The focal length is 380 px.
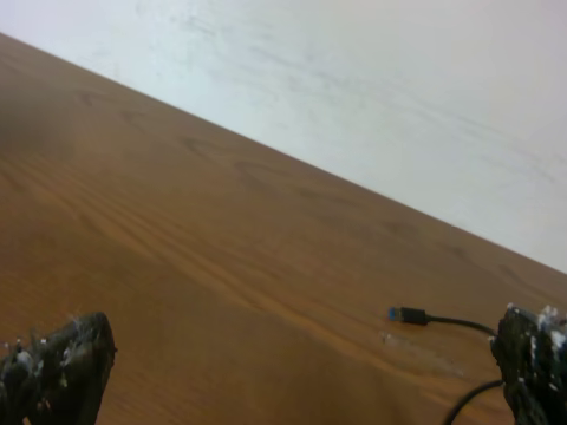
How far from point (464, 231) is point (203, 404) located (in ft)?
1.581

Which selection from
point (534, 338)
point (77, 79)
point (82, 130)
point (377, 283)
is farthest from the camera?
point (77, 79)

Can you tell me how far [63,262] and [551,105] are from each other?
591 millimetres

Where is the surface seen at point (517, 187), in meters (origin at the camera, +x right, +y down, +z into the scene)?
(0.342, -0.037, 0.543)

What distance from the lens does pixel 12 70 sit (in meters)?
0.632

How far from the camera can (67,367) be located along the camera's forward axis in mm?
78

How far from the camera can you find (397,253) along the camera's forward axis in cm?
48.2

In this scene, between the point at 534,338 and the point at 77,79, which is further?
the point at 77,79

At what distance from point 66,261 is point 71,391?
282 millimetres

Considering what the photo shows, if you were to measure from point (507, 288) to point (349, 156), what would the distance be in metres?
0.295

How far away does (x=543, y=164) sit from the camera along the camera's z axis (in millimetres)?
520

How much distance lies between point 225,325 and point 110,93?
0.517 m

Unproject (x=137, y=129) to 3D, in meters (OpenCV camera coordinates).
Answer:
(-0.216, -0.124, 0.575)

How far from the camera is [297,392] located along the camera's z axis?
0.923 feet

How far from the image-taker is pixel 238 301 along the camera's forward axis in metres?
0.342

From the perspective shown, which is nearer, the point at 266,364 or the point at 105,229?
the point at 266,364

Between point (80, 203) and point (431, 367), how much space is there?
374 millimetres

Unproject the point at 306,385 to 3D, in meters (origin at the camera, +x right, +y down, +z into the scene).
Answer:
(0.018, 0.131, 0.289)

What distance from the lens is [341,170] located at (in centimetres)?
63.1

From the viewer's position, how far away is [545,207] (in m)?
0.541

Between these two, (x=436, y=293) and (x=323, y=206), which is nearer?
(x=436, y=293)

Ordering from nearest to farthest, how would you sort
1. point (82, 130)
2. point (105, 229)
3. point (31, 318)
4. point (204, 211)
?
point (31, 318) < point (105, 229) < point (204, 211) < point (82, 130)

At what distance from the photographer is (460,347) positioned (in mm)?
366
